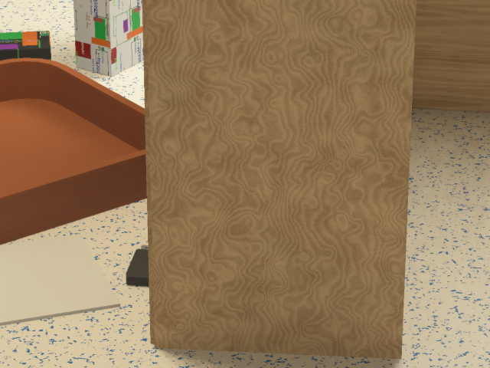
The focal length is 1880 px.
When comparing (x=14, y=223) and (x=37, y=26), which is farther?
(x=37, y=26)

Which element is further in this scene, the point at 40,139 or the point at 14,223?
the point at 40,139

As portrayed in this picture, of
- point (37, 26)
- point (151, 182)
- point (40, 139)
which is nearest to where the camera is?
point (151, 182)

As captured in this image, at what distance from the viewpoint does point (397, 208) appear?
3.720ft

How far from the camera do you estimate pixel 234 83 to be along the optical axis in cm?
110.8

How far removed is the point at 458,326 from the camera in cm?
121.6

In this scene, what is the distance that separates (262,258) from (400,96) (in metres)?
0.136

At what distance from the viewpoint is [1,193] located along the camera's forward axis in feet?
4.303

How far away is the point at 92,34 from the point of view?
1598 mm

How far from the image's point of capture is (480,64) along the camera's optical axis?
1.511 meters

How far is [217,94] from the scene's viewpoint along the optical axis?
1.113m

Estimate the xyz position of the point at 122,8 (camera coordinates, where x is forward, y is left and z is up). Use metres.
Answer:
(1.591, 0.104, 0.149)

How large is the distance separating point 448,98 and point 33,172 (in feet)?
1.139

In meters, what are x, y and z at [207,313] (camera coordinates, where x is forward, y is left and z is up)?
(1.176, 0.023, -0.081)

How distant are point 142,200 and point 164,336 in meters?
0.217

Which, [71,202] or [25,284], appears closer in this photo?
[25,284]

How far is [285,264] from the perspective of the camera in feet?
3.795

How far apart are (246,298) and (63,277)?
160 millimetres

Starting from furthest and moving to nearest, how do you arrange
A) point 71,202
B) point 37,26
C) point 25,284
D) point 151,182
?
point 37,26, point 71,202, point 25,284, point 151,182

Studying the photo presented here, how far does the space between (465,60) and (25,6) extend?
46.3cm

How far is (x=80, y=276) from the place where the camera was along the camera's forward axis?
1.272 metres

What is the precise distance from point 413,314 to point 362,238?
4.19 inches

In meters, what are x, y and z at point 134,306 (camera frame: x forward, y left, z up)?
(1.239, 0.073, -0.080)
